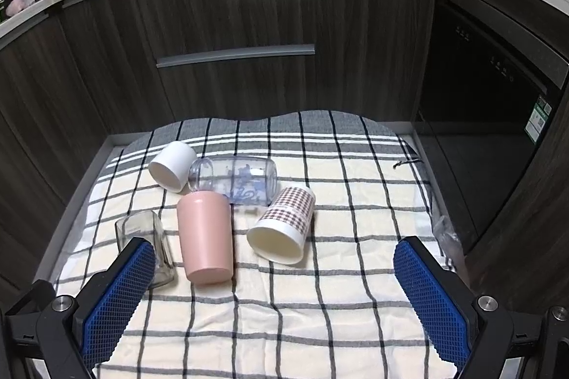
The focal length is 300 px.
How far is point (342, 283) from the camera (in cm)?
34.8
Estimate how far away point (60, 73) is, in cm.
95.1
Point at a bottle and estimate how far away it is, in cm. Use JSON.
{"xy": [244, 180], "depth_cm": 43.0}
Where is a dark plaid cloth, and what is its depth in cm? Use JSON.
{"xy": [314, 355], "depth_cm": 28.3}
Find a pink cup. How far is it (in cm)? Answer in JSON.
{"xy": [203, 212], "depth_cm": 37.1}
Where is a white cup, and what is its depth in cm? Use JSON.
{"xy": [168, 169], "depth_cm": 44.7}
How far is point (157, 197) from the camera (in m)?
0.482
